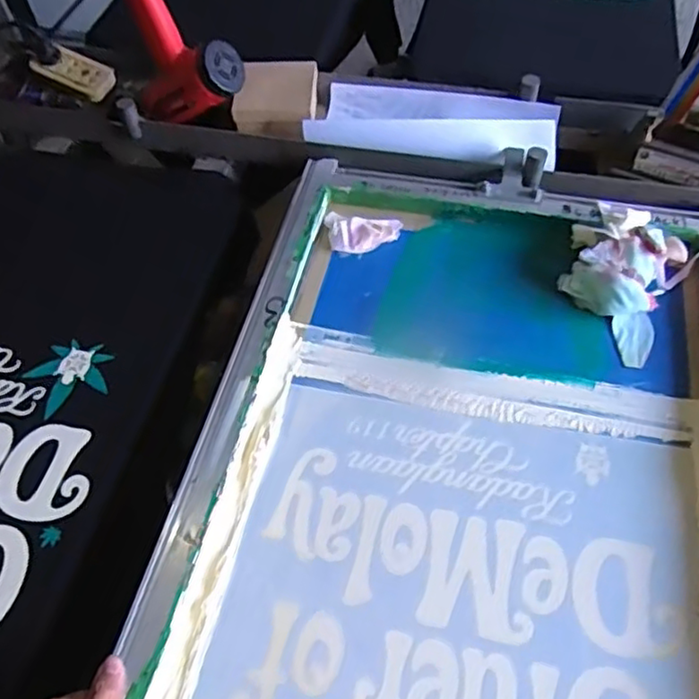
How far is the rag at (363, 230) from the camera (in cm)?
80.7
